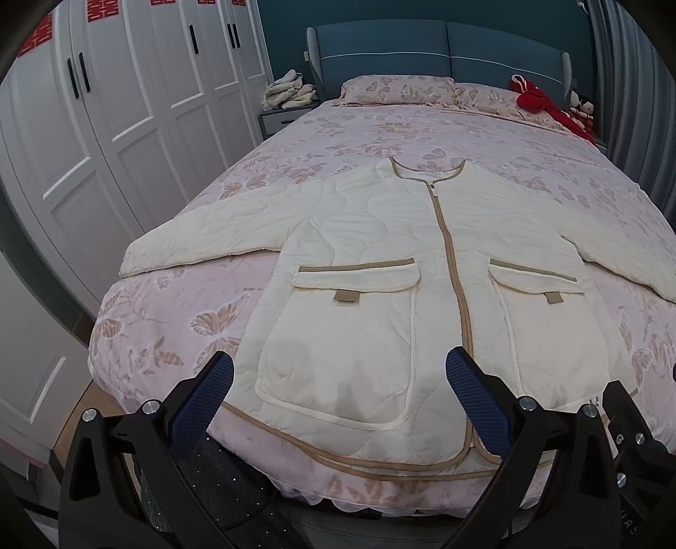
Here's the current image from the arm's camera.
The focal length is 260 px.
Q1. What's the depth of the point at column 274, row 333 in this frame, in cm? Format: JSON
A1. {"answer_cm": 27.6}

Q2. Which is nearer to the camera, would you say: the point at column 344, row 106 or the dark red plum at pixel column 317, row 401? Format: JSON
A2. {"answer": null}

